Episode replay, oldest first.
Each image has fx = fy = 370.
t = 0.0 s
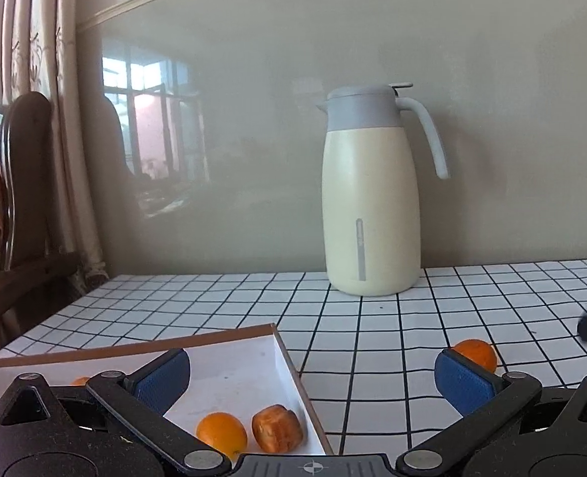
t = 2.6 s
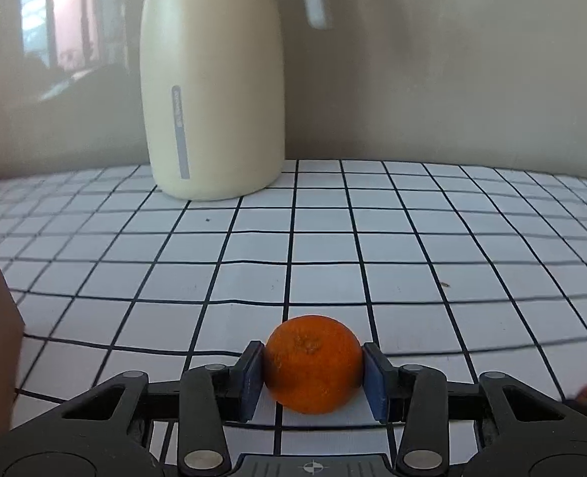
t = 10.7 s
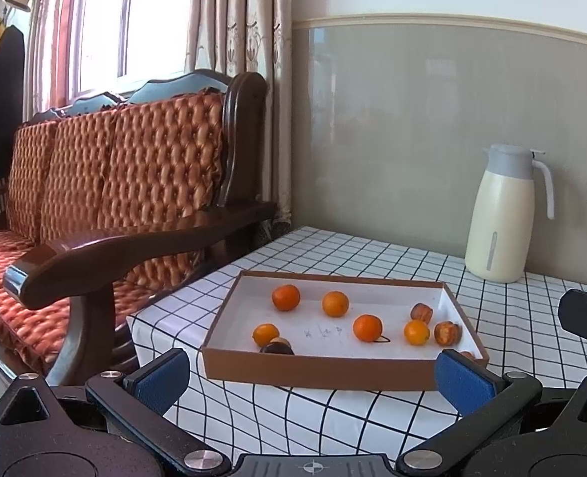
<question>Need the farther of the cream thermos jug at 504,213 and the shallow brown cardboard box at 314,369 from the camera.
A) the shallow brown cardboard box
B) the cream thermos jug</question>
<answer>B</answer>
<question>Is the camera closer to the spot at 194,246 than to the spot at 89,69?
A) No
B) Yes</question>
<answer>B</answer>
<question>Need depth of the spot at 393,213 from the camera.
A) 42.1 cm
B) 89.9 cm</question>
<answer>B</answer>
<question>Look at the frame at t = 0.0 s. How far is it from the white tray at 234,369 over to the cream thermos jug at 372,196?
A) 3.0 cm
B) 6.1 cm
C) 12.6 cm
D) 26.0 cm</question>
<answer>D</answer>
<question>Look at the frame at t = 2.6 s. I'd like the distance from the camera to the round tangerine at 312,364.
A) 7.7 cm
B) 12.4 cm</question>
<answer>B</answer>
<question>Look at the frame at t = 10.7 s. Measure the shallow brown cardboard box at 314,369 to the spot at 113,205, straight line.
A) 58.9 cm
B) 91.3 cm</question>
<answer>B</answer>
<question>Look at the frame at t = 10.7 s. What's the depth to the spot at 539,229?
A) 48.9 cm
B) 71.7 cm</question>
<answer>B</answer>
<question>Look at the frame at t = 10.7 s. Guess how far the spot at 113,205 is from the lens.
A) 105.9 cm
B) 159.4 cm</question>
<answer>A</answer>
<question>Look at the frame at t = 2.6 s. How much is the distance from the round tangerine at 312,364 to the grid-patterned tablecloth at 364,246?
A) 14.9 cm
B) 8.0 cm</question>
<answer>A</answer>
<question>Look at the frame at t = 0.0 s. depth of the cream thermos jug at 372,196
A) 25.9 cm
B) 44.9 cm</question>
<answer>B</answer>
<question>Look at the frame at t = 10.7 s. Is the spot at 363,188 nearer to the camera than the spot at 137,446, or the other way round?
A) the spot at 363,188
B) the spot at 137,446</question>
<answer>B</answer>
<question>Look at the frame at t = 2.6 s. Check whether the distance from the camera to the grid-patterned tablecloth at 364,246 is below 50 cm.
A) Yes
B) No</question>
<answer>A</answer>
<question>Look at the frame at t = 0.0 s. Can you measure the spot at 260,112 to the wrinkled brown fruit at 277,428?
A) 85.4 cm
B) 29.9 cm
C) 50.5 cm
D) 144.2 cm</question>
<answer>C</answer>
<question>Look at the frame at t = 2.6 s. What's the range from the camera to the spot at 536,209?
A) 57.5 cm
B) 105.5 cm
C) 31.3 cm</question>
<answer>C</answer>
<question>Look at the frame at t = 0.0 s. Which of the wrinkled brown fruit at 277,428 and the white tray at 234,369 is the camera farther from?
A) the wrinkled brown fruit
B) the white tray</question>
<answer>B</answer>
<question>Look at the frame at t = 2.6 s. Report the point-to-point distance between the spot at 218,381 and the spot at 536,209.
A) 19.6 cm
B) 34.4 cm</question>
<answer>B</answer>
